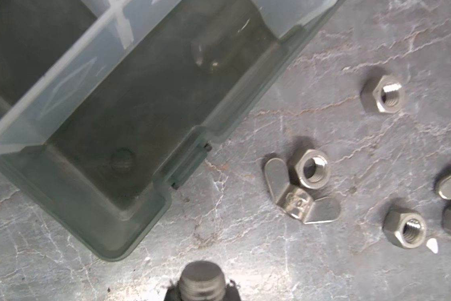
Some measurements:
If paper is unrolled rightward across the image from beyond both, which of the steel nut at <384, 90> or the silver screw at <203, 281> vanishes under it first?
The silver screw.

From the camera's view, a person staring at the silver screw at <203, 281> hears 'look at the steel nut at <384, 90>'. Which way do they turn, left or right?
Right.

